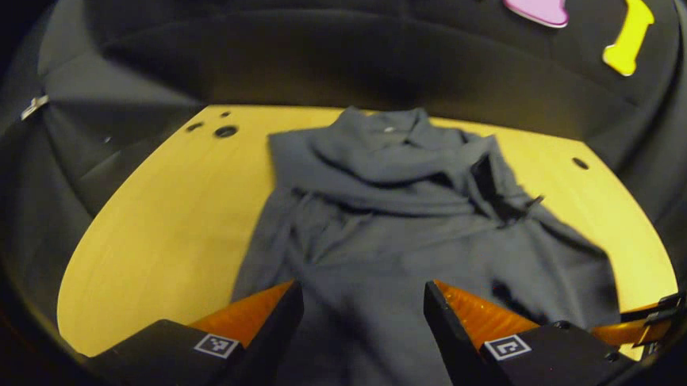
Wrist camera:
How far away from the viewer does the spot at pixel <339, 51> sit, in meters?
0.395
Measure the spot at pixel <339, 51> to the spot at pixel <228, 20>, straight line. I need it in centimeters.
23.1
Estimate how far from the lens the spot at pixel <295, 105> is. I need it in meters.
0.533
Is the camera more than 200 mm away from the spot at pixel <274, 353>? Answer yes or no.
No.
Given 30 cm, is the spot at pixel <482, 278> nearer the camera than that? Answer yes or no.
Yes.
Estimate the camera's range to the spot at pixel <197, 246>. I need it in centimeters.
26.5
